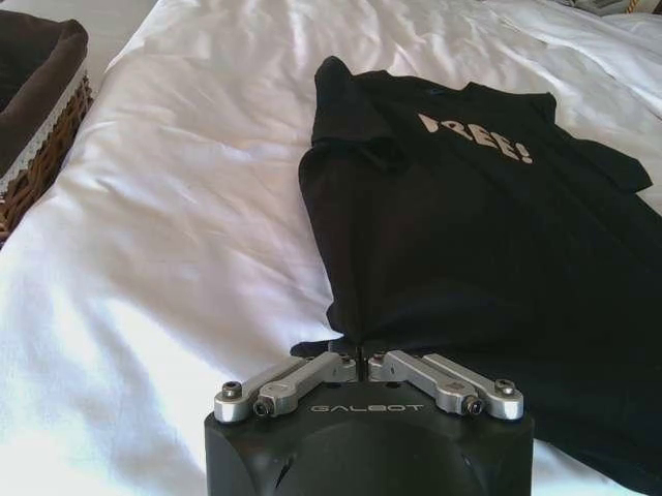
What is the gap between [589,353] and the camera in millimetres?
327

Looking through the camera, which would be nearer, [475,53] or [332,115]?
[332,115]

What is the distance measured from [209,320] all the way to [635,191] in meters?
0.56

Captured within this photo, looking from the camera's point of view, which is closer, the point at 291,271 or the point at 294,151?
the point at 291,271

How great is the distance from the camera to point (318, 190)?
1.275ft

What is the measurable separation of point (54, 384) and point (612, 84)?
1.17 m

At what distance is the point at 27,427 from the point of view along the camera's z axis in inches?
7.64

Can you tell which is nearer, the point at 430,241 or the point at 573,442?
the point at 573,442

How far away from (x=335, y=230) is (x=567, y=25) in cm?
130.3

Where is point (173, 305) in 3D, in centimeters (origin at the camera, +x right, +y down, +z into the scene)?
(-10.3, 3.4, 26.4)

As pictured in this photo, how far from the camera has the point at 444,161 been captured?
47.9 cm

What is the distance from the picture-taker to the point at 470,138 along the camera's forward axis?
0.54 meters

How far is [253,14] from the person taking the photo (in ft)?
2.55

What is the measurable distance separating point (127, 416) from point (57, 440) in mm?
31

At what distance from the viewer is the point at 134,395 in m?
0.22

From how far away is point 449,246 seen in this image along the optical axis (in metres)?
0.36

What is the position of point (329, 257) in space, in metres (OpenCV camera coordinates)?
(-0.002, 0.003, 0.320)

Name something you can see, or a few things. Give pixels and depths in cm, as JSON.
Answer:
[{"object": "basket", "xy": [41, 124], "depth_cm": 37.0}]
